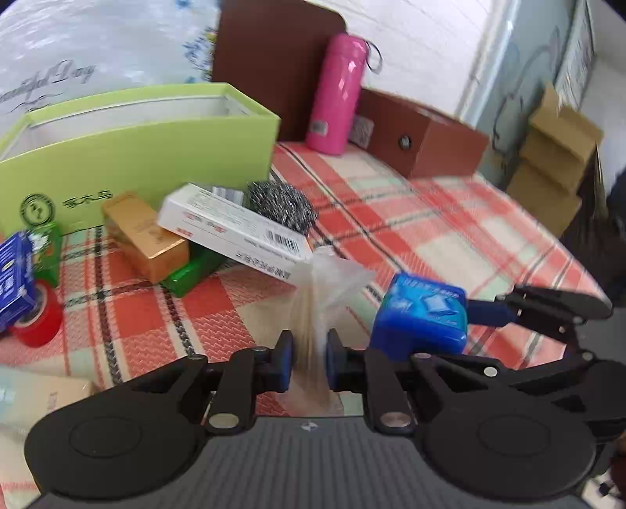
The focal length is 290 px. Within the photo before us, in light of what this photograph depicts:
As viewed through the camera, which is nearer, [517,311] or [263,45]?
[517,311]

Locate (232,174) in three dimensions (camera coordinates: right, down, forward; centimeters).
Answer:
(-7.2, -8.4, 25.7)

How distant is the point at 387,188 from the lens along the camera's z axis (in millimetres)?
389

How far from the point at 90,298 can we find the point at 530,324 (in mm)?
312

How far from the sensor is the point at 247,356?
9.8 centimetres

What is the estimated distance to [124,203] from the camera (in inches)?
7.14

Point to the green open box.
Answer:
[137, 157]

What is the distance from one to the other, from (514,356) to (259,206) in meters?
0.282

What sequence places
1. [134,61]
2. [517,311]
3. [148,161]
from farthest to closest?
1. [134,61]
2. [148,161]
3. [517,311]

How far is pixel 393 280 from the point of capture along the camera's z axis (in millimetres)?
182

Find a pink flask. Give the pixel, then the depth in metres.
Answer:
[337, 90], 0.369 metres

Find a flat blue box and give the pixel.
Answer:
(16,282)

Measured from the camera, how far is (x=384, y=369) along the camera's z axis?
8.7 centimetres

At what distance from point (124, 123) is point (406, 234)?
1.222 feet

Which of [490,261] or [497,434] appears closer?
[497,434]

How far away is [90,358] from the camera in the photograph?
0.445ft

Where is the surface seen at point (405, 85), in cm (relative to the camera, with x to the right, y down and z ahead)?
(21.2, -39.5, 52.8)

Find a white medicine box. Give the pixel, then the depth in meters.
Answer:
(235, 227), 0.176 meters

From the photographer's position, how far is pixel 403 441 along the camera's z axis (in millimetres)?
50

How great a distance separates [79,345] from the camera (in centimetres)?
13.8

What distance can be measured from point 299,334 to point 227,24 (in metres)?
0.378
